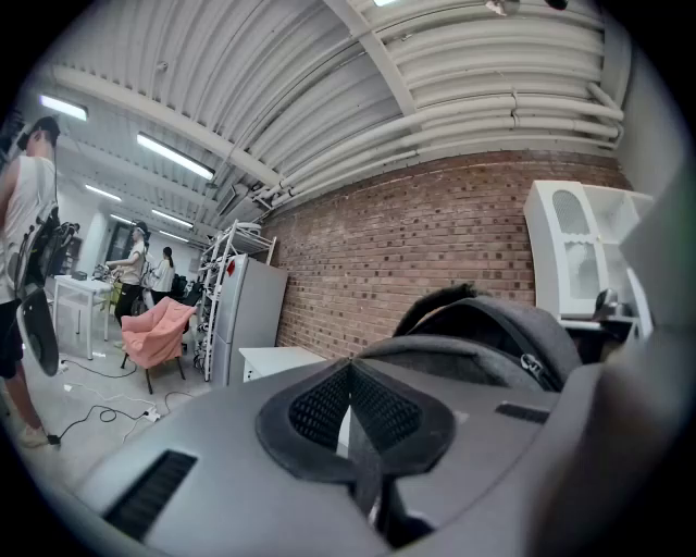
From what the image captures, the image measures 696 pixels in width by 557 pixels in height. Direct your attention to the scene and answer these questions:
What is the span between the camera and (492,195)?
2.798ft

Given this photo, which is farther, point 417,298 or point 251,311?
point 251,311

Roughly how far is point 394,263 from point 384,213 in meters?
0.48

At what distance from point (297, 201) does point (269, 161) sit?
2.311 feet

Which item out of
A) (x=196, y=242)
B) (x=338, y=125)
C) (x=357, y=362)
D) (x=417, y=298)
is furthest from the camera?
(x=196, y=242)

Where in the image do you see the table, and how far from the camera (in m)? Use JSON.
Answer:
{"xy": [273, 360], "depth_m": 1.073}

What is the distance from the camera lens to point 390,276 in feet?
3.86

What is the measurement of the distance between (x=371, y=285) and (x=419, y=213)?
0.67 meters

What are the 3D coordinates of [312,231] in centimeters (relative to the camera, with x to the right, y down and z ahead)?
(-41.0, -55.6, 186.3)

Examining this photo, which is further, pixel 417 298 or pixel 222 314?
pixel 222 314

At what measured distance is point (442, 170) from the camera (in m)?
1.11

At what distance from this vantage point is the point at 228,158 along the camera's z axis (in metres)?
1.53

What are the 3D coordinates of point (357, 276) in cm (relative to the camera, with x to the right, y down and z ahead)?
(7.9, -1.3, 135.1)

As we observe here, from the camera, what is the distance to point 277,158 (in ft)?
5.86

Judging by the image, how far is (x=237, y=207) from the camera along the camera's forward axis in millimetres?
2511

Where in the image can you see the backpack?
(489,327)

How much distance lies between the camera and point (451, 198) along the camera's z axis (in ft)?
3.37

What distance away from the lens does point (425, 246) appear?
1.08 m

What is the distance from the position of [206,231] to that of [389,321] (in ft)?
17.51
